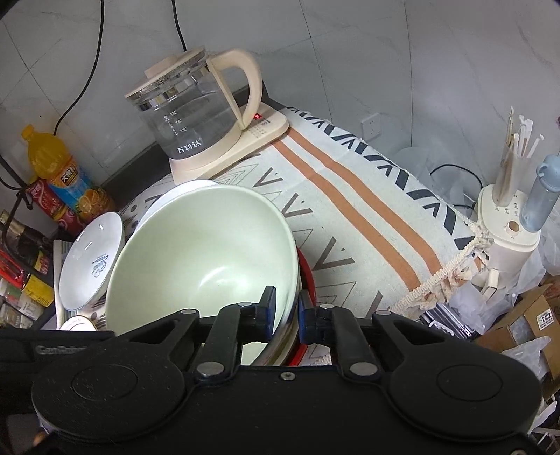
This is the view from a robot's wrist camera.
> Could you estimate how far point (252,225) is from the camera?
Close to 7.3 in.
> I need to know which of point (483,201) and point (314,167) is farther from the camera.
Point (483,201) sits farther back.
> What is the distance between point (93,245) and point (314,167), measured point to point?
The distance is about 17.0 in.
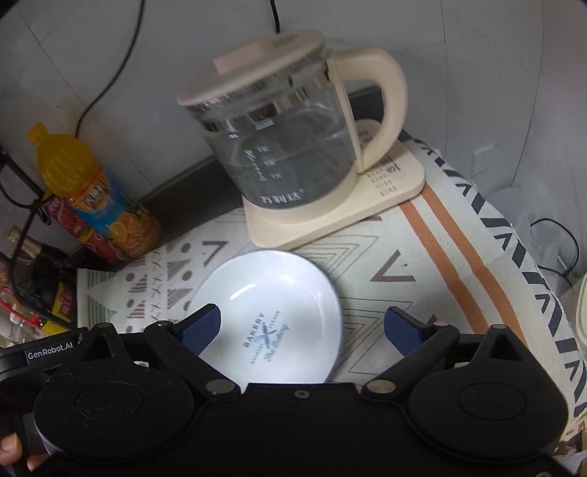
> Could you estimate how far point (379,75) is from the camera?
Close to 7.8 in.
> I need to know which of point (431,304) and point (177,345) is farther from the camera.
Point (431,304) sits farther back.
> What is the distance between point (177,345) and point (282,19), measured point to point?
The distance is about 14.9 in.
